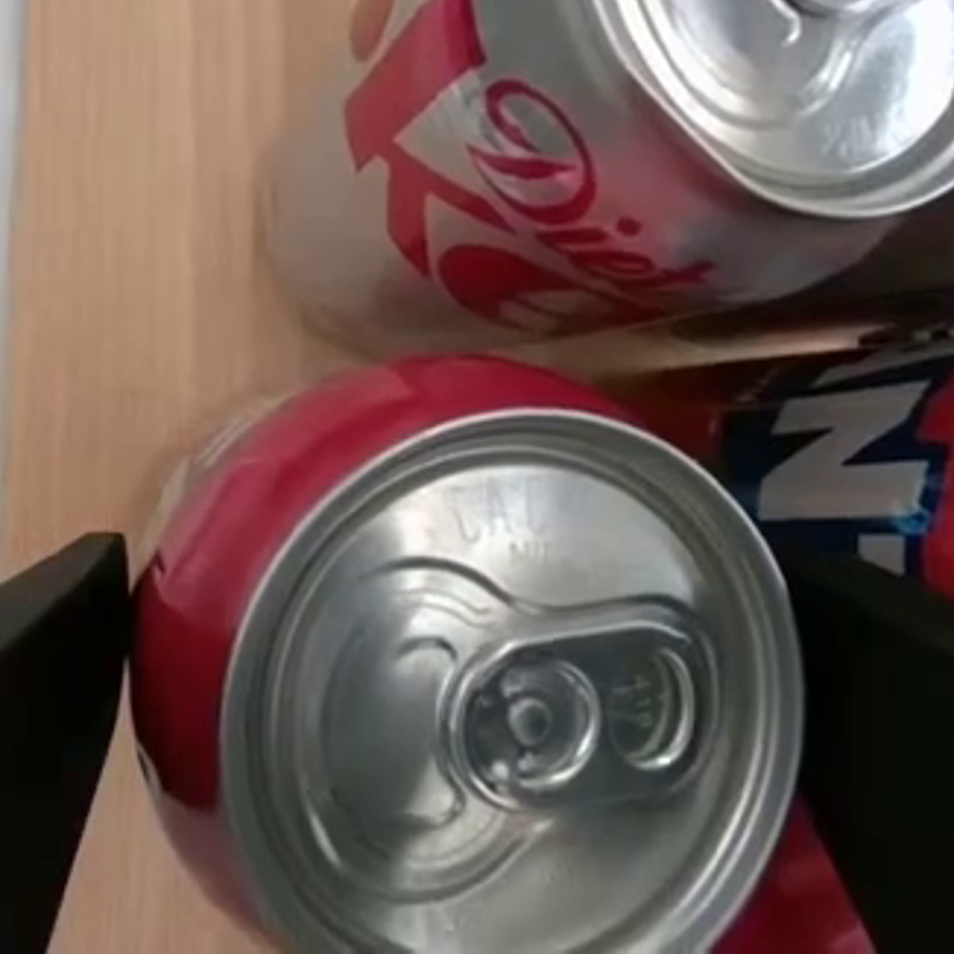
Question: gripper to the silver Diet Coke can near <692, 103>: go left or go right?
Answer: Right.

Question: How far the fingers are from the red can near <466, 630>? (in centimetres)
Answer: About 3 cm.

